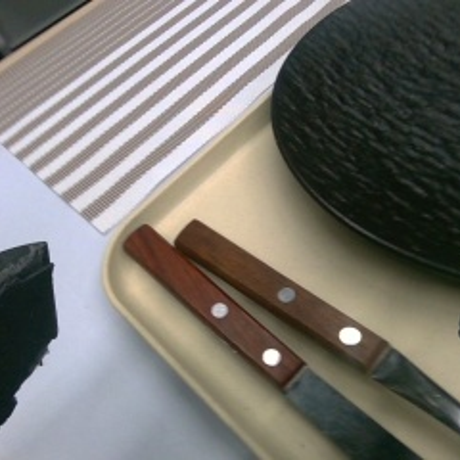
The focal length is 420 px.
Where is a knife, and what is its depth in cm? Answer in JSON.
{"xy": [363, 439], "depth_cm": 12.7}
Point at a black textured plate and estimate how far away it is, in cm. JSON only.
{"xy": [449, 102], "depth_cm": 19.1}
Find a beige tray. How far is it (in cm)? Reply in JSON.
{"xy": [236, 190], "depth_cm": 20.7}
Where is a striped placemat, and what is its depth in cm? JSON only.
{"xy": [114, 100], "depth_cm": 28.9}
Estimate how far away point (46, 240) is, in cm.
22.5
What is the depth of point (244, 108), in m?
0.247
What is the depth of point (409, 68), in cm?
21.0
